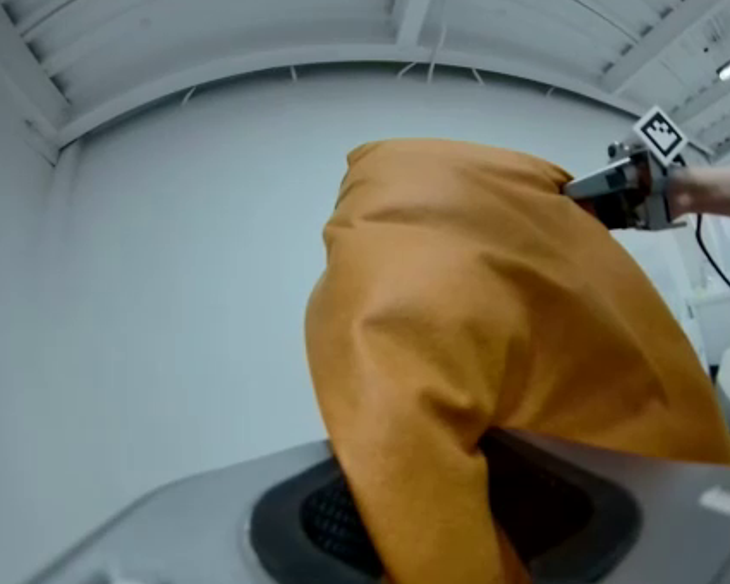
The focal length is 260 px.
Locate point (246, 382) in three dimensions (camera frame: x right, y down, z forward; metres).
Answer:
(-0.453, 0.328, 0.940)

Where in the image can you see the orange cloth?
[440,519]

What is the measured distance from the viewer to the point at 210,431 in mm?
869

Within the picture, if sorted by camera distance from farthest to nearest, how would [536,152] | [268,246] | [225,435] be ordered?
[536,152] > [268,246] > [225,435]

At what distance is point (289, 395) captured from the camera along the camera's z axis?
37.32 inches

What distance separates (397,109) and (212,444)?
176.9 cm

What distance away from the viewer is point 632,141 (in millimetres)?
185

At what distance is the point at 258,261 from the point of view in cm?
105.3

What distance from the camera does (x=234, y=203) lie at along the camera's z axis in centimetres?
109.7

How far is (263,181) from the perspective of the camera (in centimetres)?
113.3

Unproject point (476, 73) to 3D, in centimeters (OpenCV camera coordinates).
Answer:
(66.8, -152.9, 135.7)

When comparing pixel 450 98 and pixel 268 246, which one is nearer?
pixel 268 246

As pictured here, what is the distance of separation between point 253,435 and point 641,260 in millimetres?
2100

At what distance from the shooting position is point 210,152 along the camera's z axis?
3.740 feet

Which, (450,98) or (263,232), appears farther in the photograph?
(450,98)

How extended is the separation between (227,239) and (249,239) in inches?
3.75

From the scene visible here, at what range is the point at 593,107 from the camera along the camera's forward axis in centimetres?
154.3

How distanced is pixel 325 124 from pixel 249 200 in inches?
21.12
